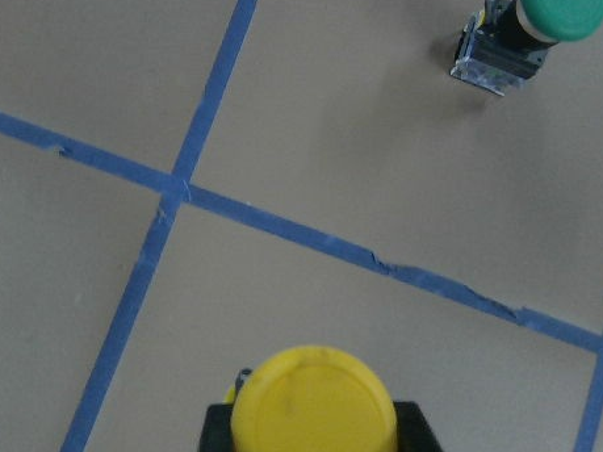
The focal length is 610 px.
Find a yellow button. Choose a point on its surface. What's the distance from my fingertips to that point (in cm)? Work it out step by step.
Where the fingertips would meet: at (311, 442), depth ≈ 16.0 cm
Yellow button: at (312, 413), depth ≈ 14.3 cm
Ahead = object depth - fingertip depth = 14.3 - 16.0 = -1.7 cm
Right of the fingertips ≈ -0.1 cm
Down from the fingertips ≈ -1.3 cm
Straight-line distance = √(ahead² + right² + down²) = √((-1.7)² + (-0.1)² + (-1.3)²) = 2.1 cm
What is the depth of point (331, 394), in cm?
14.6
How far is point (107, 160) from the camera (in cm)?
29.9
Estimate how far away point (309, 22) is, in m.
0.32
